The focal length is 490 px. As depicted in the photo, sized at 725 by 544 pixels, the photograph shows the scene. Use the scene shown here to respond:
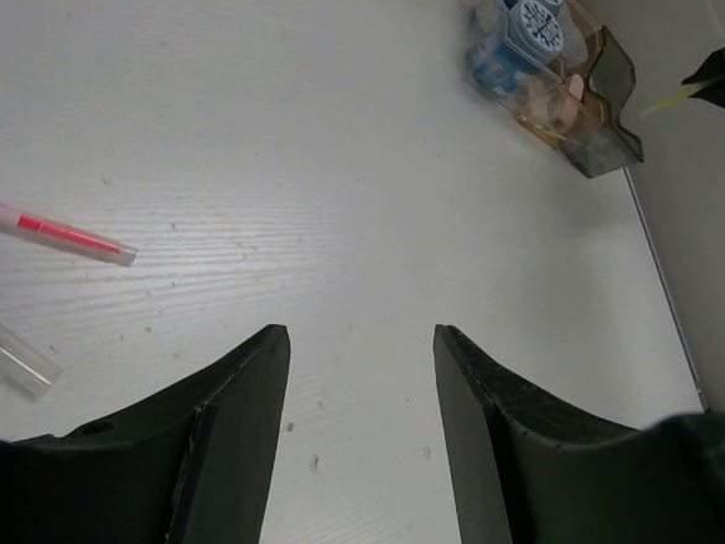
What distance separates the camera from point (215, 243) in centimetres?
29.7

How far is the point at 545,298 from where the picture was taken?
478 millimetres

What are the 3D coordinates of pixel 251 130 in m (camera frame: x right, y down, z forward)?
(-0.074, -0.095, 0.334)

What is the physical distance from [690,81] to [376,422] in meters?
0.482

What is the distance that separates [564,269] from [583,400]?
0.135 m

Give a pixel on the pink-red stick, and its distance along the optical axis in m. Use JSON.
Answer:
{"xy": [55, 230], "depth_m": 0.245}

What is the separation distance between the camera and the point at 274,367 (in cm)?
13.1

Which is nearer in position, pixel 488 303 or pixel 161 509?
pixel 161 509

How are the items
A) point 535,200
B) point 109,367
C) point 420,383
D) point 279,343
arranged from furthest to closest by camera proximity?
1. point 535,200
2. point 420,383
3. point 109,367
4. point 279,343

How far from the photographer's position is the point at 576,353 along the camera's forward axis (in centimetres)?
48.3

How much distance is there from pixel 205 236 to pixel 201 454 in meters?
0.231

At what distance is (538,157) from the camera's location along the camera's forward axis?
54.1 centimetres

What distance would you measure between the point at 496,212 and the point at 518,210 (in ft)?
0.120

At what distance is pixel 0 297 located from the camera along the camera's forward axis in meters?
0.230

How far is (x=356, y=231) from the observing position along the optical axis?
1.188 ft

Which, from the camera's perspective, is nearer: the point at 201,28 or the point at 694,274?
the point at 201,28

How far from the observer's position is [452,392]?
0.111 m

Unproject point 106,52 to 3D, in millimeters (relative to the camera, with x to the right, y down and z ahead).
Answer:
(-149, -128, 291)
